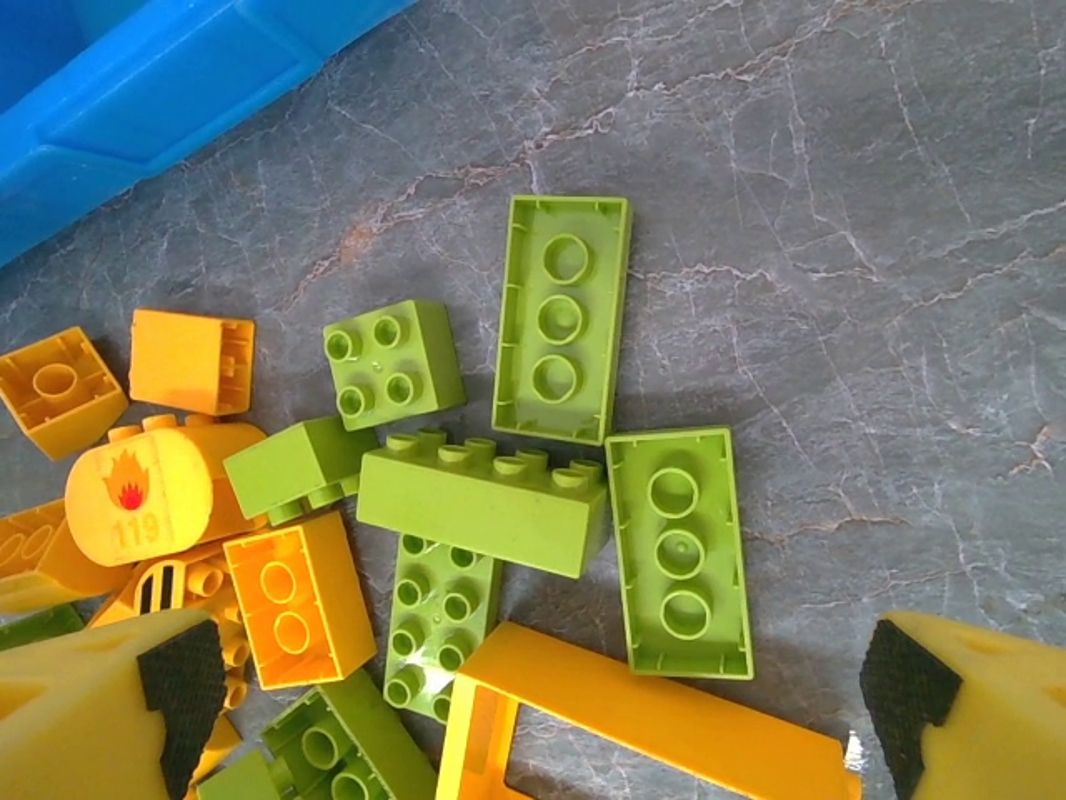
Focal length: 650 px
Taking image rows numbered from the bottom, is the row of the green brick seen at (568, 242) minus the row of the small orange lego seen at (60, 392) positive or negative? -> Positive.
Would nudging the camera rightward bring the small orange lego seen at (60, 392) closer to the middle of the view? -> No.
After turning the printed photo 360 degrees, which side of the green brick seen at (568, 242) is the small orange lego seen at (60, 392) on, right or left? -> Left.
Facing the camera, which way do I nudge the green brick seen at (568, 242) so it gets nearer the smaller orange brick seen at (190, 362), my right or left? -> Right.
